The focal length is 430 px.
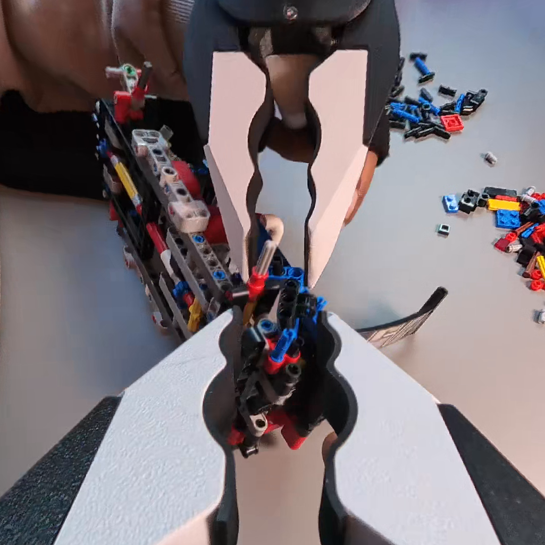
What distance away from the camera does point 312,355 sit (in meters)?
0.174

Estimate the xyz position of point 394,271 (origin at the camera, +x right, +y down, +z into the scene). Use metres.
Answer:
(0.089, 0.003, 0.316)

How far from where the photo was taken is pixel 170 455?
0.247ft

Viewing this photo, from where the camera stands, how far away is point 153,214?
256mm

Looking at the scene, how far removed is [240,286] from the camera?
7.37 inches

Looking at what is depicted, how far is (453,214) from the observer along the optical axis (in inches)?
13.63

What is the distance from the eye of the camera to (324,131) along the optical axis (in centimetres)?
20.1

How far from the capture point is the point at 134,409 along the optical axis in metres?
0.088

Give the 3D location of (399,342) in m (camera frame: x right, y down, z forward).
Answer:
(0.086, 0.049, 0.282)

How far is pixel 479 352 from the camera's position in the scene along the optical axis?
0.275 meters

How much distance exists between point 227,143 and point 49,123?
0.258 meters

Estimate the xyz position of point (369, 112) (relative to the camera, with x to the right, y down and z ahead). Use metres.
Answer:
(0.042, -0.065, 0.200)

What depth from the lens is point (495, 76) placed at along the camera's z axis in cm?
44.3
